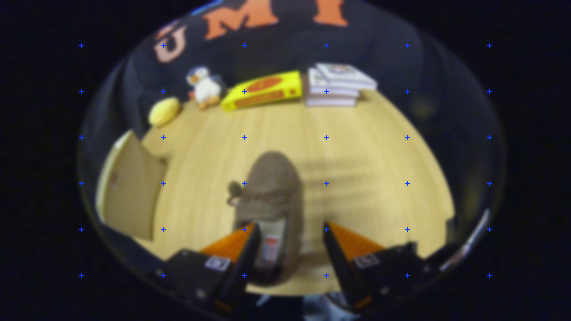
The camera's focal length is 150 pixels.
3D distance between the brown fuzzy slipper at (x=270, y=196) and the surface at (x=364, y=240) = 11 cm
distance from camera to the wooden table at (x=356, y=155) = 27 cm
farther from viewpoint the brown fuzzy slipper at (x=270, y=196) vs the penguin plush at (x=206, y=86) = the penguin plush
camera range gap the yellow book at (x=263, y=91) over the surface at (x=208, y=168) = 7 cm
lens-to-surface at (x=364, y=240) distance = 9 cm
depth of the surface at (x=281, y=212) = 15 cm
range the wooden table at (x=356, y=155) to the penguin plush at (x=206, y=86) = 57 cm
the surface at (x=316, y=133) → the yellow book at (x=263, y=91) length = 22 cm
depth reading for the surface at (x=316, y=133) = 32 cm
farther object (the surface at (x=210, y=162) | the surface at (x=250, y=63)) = the surface at (x=250, y=63)
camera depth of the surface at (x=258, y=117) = 38 cm
